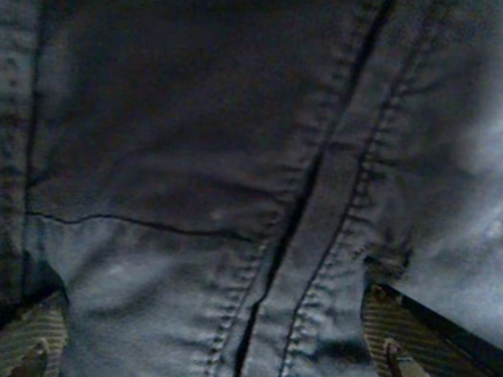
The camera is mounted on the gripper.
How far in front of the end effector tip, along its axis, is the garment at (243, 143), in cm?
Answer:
Approximately 1.6cm
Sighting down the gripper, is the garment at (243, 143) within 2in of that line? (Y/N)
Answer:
Y
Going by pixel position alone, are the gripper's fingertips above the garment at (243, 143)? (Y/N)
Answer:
N
